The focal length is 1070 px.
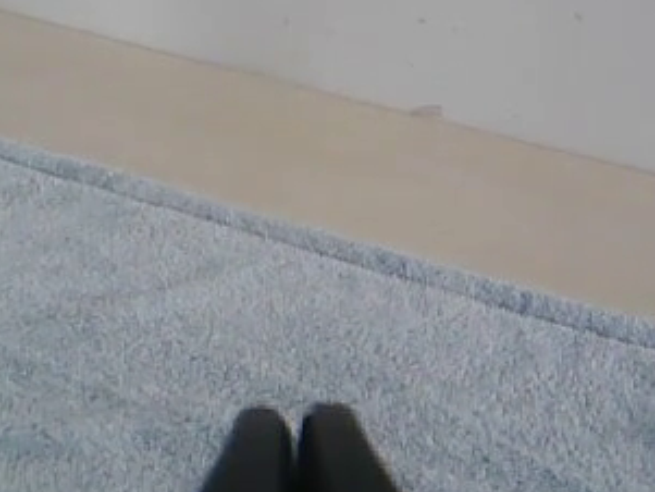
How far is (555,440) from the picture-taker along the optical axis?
1.422ft

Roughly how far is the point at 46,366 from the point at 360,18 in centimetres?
34.7

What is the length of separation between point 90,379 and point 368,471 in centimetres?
35.6

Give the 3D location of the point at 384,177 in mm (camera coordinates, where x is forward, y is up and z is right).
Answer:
(626, 40, 33)

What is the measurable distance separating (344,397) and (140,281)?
4.73 inches

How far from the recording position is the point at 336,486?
0.098 metres

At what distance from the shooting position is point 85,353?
0.453m

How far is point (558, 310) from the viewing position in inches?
20.18

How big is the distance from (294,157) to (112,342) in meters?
0.212

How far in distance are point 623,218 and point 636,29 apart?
0.113m

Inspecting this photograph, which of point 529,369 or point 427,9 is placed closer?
point 529,369

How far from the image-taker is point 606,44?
0.638 meters

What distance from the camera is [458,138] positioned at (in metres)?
0.685

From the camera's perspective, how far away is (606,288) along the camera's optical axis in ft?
1.773

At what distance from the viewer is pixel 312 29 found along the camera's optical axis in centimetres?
71.1

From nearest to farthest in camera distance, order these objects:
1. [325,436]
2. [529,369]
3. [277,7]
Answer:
[325,436], [529,369], [277,7]

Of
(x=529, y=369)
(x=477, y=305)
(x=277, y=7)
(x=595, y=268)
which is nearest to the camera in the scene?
(x=529, y=369)

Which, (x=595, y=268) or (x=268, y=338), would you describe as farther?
(x=595, y=268)

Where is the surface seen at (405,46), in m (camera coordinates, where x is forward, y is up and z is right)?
(0.690, 0.129, 0.051)

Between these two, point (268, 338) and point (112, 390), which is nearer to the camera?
point (112, 390)

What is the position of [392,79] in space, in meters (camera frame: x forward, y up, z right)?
(0.706, 0.110, 0.043)

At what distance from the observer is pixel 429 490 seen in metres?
0.402

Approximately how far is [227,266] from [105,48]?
304 mm
